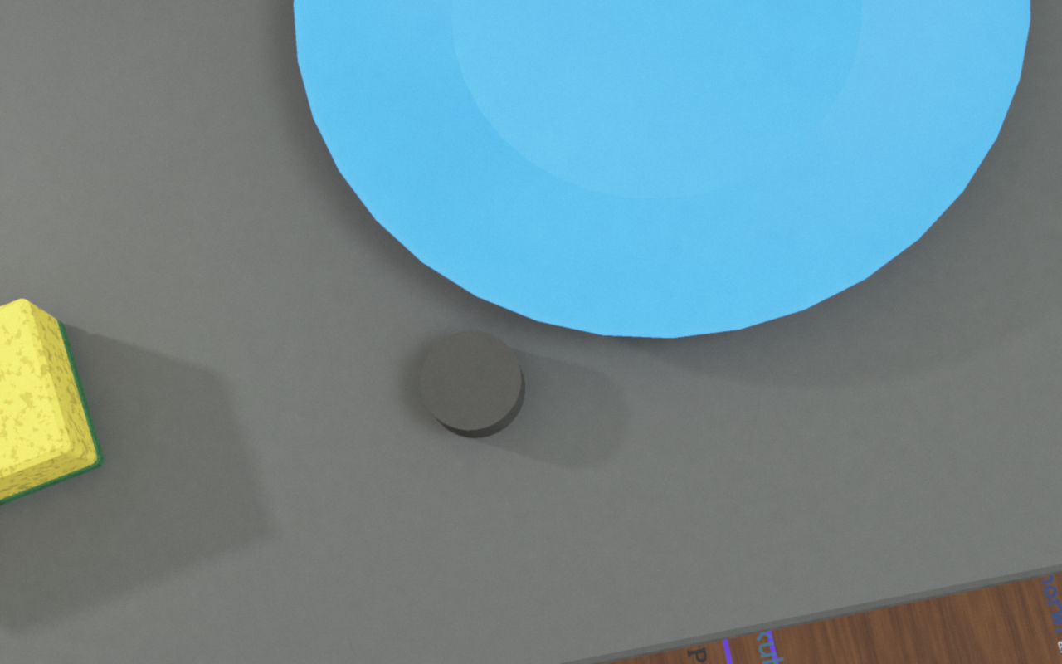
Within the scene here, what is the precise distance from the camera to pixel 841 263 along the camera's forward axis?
49.2 centimetres

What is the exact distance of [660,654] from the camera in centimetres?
113.7

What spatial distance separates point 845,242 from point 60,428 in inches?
10.61

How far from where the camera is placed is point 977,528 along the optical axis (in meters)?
0.486

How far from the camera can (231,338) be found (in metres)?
0.524

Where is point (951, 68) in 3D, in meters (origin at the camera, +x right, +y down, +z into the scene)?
(0.146, -0.092, 0.510)

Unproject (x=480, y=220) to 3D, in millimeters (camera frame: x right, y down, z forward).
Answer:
(-18, -39, 512)

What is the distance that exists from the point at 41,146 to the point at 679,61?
23.9cm

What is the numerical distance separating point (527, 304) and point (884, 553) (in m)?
0.145

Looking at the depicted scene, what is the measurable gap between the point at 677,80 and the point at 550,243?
0.256 feet

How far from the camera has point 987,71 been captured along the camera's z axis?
1.656 ft

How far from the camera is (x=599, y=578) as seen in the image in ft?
1.615

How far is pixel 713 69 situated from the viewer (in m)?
0.529

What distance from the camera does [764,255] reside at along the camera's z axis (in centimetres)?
50.0

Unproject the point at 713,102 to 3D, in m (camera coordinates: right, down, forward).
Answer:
(0.066, -0.082, 0.526)

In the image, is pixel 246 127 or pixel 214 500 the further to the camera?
pixel 246 127

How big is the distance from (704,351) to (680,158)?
0.070m

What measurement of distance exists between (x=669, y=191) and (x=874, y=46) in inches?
3.57

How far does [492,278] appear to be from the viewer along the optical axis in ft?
1.642
